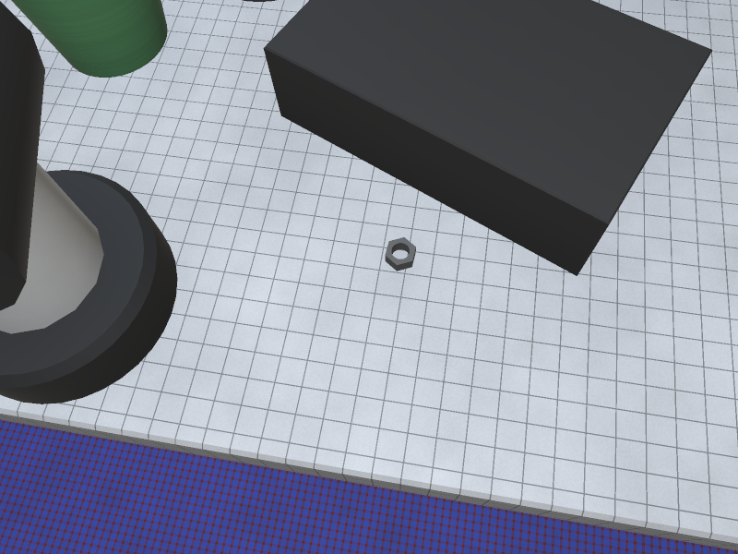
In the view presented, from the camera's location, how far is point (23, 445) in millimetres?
1168

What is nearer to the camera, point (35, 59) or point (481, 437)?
point (35, 59)

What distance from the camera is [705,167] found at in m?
0.305

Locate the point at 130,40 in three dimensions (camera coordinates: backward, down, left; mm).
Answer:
(-327, -124, 125)

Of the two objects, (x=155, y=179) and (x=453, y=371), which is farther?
(x=155, y=179)

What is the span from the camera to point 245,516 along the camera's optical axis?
3.607 feet

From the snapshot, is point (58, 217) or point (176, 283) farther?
point (176, 283)

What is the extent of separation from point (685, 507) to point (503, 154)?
0.155m

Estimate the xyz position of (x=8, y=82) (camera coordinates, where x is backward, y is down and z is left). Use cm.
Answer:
(-18.7, -5.8, 10.8)

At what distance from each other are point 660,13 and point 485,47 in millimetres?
138

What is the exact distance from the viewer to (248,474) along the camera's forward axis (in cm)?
112.9

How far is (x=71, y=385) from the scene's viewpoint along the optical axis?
0.252 m

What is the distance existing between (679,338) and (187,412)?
0.214 meters

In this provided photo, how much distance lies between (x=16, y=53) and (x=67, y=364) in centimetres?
11.4

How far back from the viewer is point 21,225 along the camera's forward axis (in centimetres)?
18.3

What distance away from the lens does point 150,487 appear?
112.7cm

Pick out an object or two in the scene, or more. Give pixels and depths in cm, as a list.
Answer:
- box (491, 104): 26.5 cm

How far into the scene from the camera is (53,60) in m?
0.352
